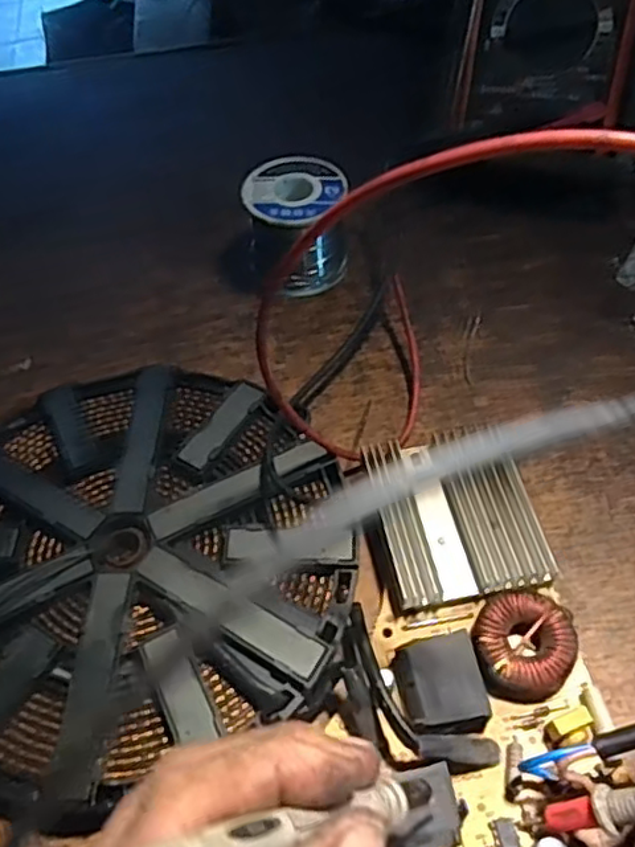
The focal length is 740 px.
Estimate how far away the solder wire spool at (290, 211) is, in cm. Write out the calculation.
Edge pixels: (295, 154), (295, 297)
Physical size ≈ 7.4 cm
Apparent size = 297 - 154 = 143 px
Distance = focal length × physical size / apparent size = 740 × 7.4 / 143 = 38.3 cm
